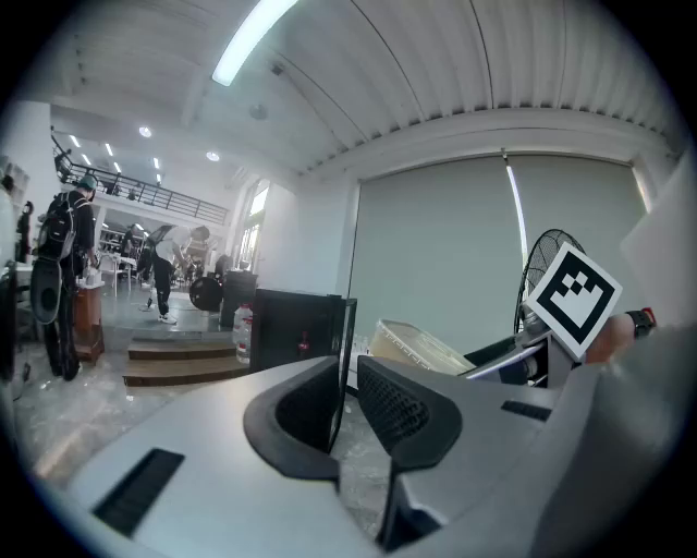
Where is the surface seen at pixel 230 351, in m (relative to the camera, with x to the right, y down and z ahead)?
(-1.560, 0.984, 1.805)

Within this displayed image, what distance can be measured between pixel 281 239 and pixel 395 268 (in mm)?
2236

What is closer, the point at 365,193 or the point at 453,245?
the point at 453,245

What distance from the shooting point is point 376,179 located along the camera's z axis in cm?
222.0

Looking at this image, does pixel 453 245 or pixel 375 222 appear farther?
pixel 375 222

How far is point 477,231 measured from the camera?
1.399 meters

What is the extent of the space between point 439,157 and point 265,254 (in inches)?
138.21

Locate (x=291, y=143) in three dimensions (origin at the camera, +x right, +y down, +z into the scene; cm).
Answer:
(-85.4, -201.5, 200.5)

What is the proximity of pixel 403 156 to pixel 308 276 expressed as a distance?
2106 millimetres

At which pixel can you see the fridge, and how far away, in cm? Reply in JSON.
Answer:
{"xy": [289, 326], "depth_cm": 82.7}

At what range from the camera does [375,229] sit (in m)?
2.114

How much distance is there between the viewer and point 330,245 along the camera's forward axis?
2.176 meters

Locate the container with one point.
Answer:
(419, 347)

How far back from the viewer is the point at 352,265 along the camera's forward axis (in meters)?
2.241

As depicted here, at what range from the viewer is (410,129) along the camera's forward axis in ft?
5.224

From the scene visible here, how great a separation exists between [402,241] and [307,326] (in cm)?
149.6

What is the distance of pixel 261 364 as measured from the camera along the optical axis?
2.459 ft

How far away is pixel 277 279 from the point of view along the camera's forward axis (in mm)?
2876

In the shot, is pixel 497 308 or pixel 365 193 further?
pixel 365 193
